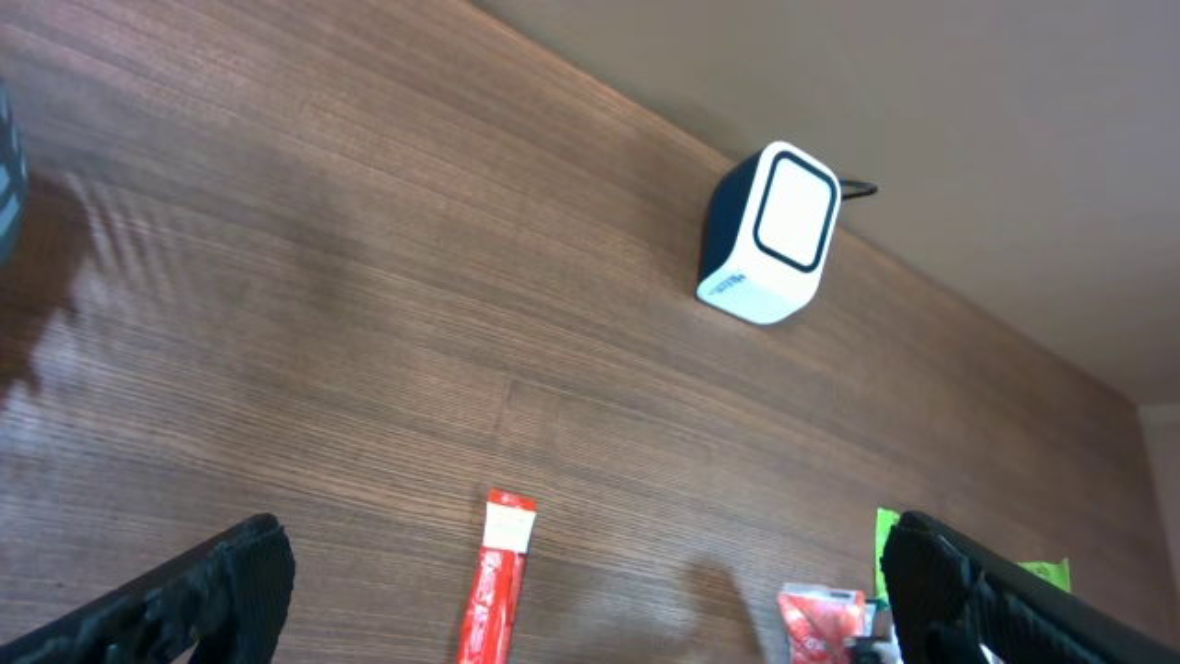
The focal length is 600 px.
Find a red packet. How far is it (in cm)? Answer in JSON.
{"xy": [485, 635], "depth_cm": 34.0}
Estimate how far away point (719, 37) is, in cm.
46.6
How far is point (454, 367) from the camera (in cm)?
37.8
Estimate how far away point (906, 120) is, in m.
0.504
